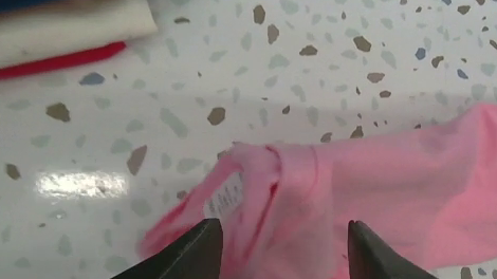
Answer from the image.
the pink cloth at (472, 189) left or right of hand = right
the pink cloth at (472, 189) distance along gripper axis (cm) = 17.3
